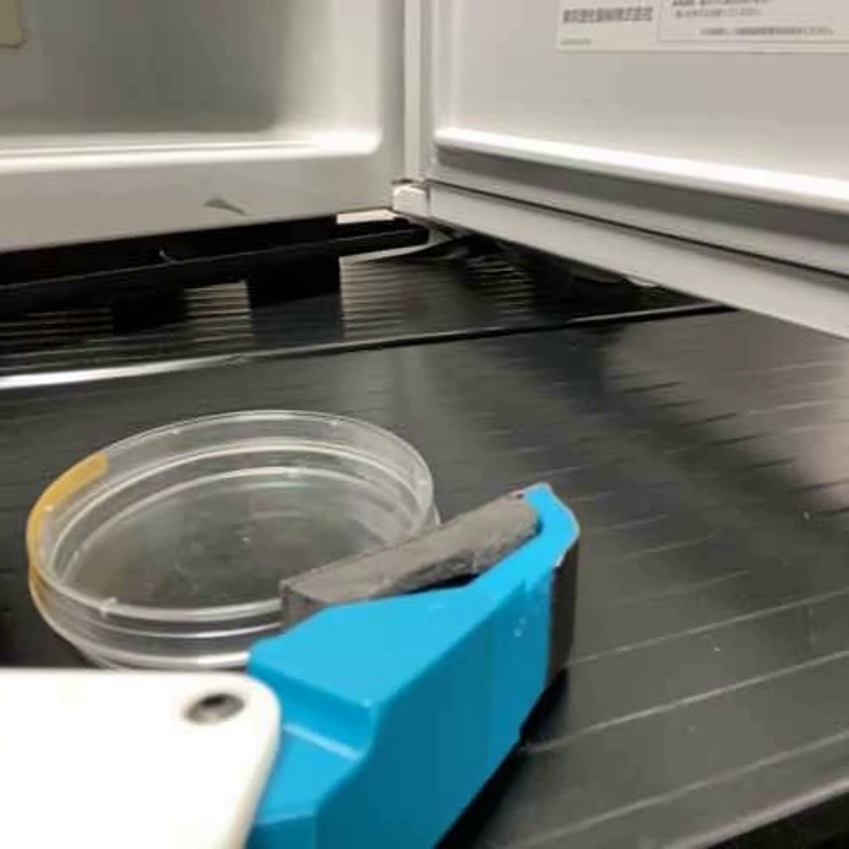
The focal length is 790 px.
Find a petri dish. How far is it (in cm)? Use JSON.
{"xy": [179, 487], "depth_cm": 22.3}
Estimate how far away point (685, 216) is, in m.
0.303
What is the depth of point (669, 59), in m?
0.297
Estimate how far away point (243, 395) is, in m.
0.307
